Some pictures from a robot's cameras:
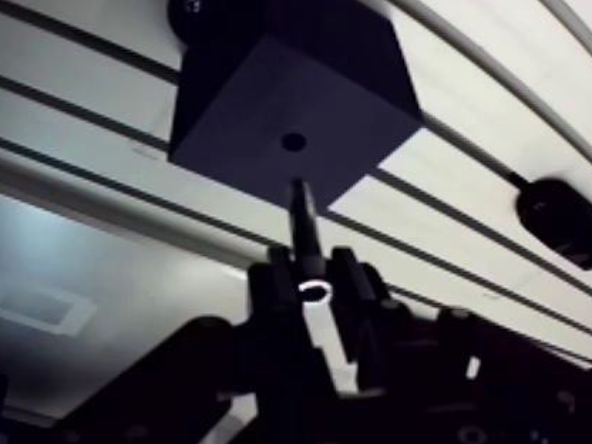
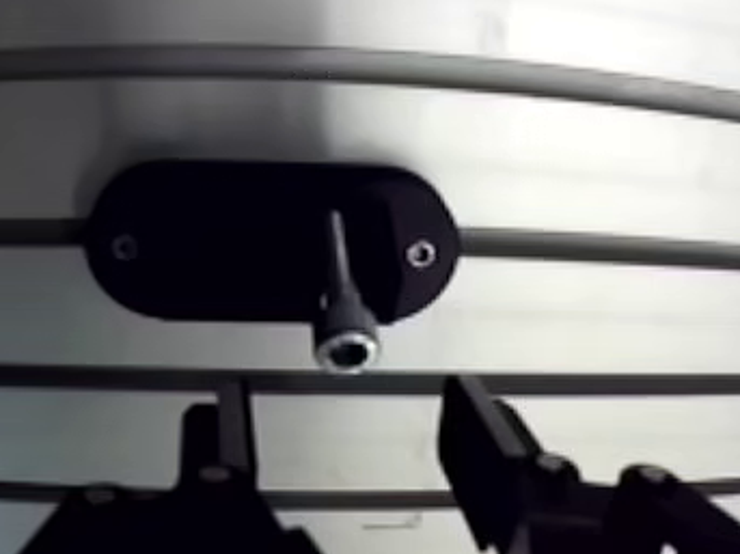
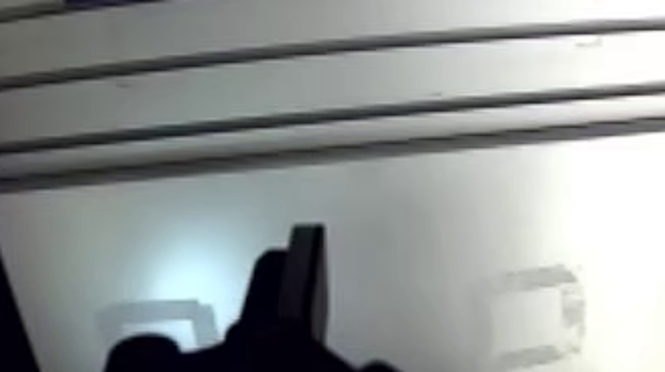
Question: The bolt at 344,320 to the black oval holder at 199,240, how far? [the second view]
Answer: 5.2 centimeters

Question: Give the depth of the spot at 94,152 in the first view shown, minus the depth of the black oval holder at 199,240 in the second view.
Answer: 8.9 centimeters

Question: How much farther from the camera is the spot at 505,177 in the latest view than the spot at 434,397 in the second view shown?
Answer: 29.6 centimeters

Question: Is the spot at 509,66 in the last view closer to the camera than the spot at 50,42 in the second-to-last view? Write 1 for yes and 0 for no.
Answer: 0

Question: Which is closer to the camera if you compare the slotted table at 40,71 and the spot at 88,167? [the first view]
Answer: the slotted table at 40,71

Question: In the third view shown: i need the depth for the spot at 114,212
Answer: 56.5 centimeters

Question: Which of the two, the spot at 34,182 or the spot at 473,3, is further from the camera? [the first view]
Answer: the spot at 34,182

